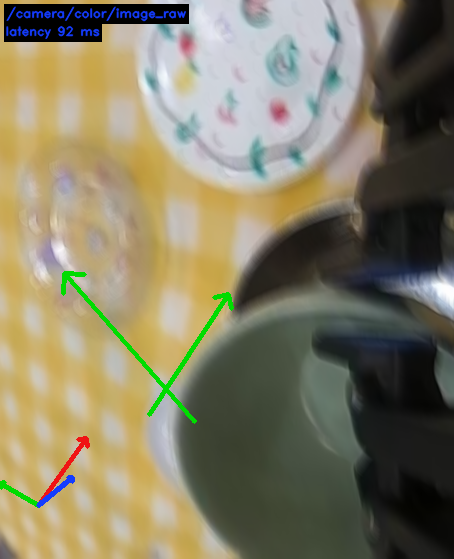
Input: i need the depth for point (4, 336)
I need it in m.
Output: 0.535 meters.
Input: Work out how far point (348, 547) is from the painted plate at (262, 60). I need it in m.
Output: 0.241 meters.
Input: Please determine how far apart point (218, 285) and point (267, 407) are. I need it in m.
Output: 0.199 meters.
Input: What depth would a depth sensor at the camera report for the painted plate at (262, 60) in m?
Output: 0.291 meters.
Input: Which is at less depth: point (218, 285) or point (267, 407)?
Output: Point (267, 407).
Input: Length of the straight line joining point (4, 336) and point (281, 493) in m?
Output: 0.444 meters.
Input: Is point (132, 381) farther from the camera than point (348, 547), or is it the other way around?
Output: Point (132, 381).
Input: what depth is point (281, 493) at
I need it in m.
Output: 0.158 meters.
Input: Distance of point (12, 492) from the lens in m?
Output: 0.635 meters.
